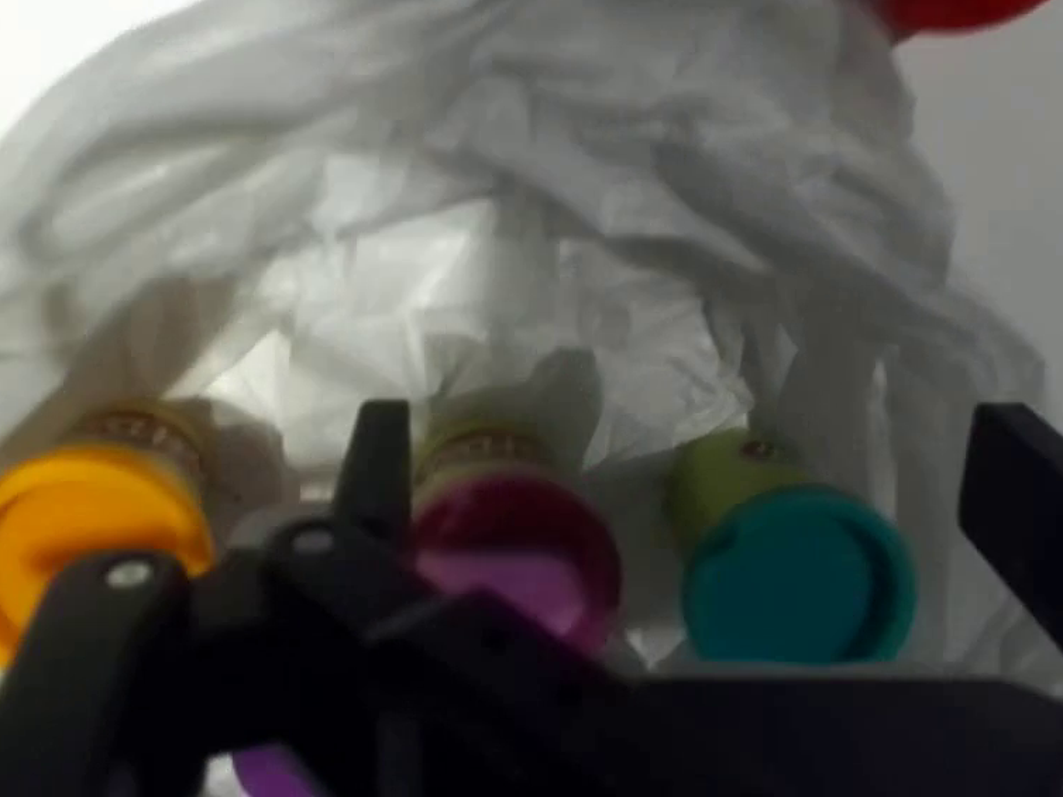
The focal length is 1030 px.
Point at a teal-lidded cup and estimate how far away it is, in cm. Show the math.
Position in the image: (802, 580)
Edge pixels: (680, 547), (905, 547)
Apparent size = 905 - 680 = 225 px
True size ~ 4.8 cm
Distance = focal length * true size / apparent size = 1030 * 4.8 / 225 = 22.0 cm
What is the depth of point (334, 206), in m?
0.196
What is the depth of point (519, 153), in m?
0.193
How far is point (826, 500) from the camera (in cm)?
22.1
